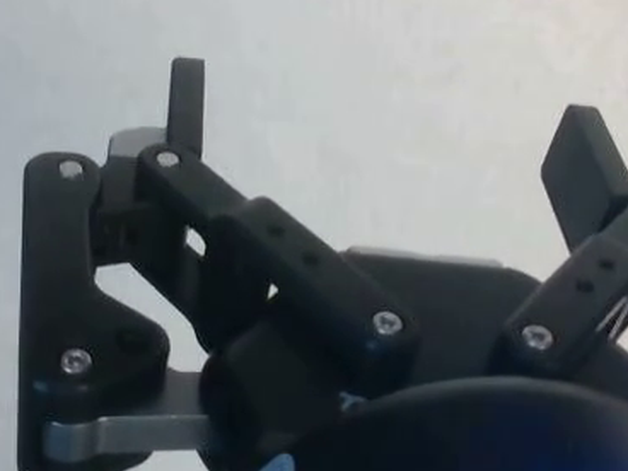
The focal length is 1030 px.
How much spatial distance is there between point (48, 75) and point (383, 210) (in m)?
0.212

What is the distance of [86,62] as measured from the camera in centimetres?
55.2

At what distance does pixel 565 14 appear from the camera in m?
0.545

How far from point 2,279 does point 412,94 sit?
288 mm

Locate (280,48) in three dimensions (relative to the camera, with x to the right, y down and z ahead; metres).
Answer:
(-0.018, -0.099, 0.551)

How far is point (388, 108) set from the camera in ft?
1.900

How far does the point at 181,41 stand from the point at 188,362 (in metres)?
0.255

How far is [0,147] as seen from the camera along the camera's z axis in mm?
588

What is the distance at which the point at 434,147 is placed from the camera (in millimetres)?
599

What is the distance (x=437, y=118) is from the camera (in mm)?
586

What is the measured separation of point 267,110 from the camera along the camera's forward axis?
0.577 m

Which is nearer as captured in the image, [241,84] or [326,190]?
[241,84]

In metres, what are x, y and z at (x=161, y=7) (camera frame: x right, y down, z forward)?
(-0.078, -0.117, 0.532)

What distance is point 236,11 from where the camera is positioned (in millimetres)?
534

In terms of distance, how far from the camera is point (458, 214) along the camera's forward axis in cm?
63.4

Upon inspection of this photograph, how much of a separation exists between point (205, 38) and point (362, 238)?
0.169 meters

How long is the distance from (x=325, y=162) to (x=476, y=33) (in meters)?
0.114

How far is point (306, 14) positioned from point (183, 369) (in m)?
0.288

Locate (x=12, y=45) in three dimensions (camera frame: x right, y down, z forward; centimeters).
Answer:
(-15.9, -10.0, 54.3)
